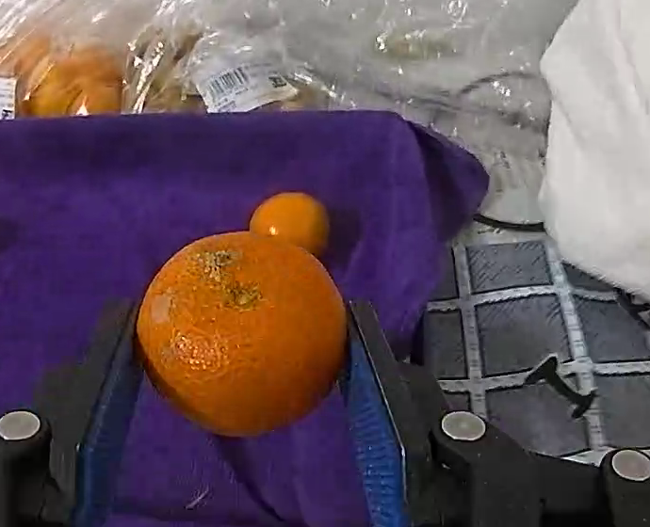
Q1. Is pixel (x=263, y=475) or is pixel (x=231, y=87) the farther one from the camera?
A1. pixel (x=231, y=87)

Q2. Distance of pixel (x=239, y=356) from camera < 7 centimeters? Return a boolean.
A2. false

Q3. Which one is more distant from the lens: pixel (x=341, y=316) or pixel (x=608, y=47)?
A3. pixel (x=608, y=47)

Q4. depth check: pixel (x=260, y=236) vs pixel (x=349, y=485), which is farther
A4. pixel (x=349, y=485)

Q5. Estimate the distance that separates pixel (x=341, y=316) and pixel (x=608, y=47). In cm, please.
A5. ~20.1 centimeters

